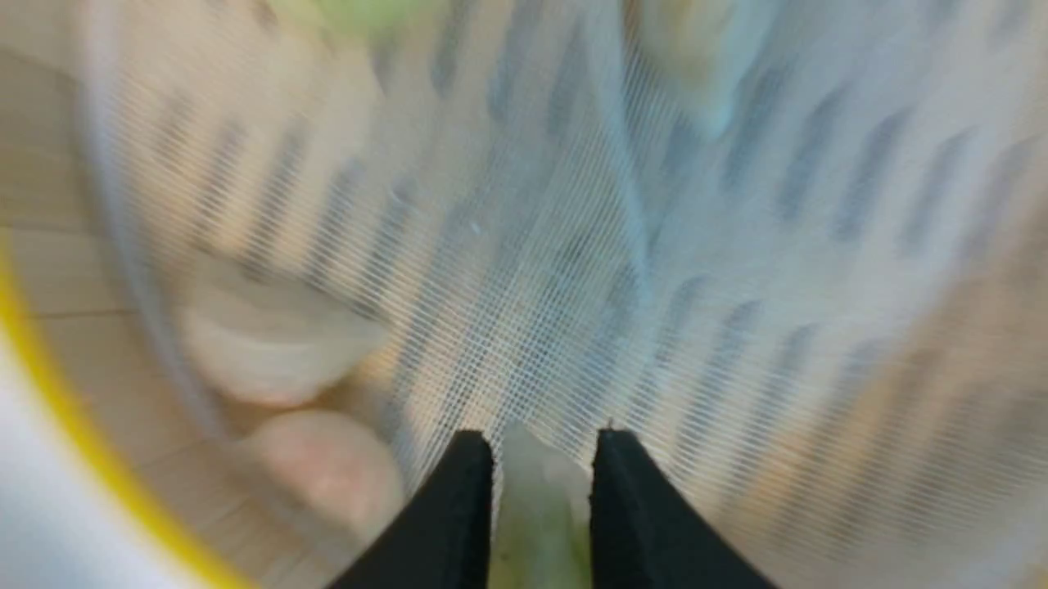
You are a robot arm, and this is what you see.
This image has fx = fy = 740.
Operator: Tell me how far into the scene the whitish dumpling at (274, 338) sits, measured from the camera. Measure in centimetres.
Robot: That's 16.2 centimetres.
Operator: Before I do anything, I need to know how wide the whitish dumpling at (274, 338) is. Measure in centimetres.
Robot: About 2.8 centimetres, judging by the image.
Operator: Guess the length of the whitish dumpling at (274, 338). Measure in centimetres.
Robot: around 3.9 centimetres
